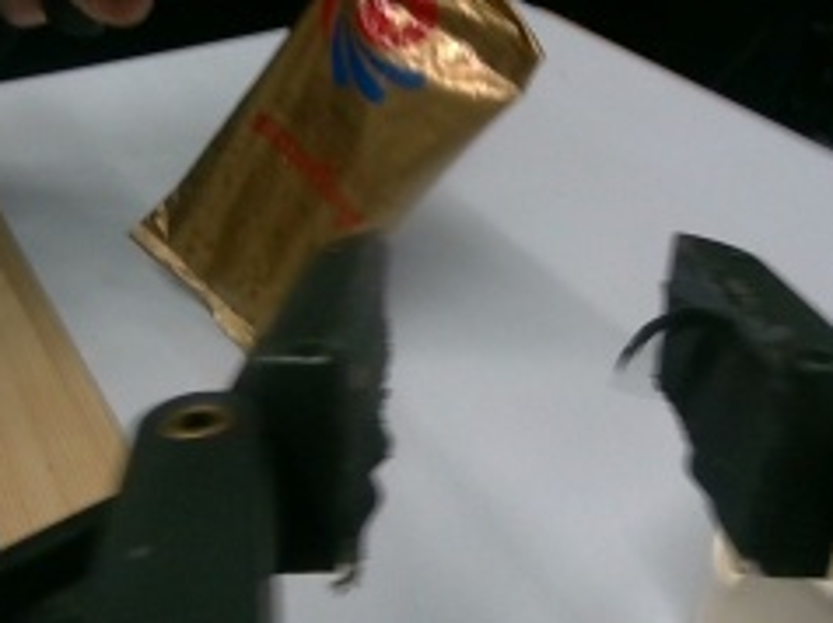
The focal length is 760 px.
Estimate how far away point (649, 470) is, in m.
0.317
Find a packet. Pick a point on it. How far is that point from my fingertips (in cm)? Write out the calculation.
Where the fingertips would meet: at (509, 320), depth ≈ 11.2 cm
Packet: at (407, 57), depth ≈ 28.6 cm
Ahead = object depth − fingertip depth = 28.6 − 11.2 = 17.4 cm
Right of the fingertips ≈ -2.4 cm
Down from the fingertips ≈ -8.6 cm
Distance = √(ahead² + right² + down²) = √(17.4² + (-2.4)² + (-8.6)²) = 19.6 cm
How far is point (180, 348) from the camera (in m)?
0.351
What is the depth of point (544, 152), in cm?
51.7
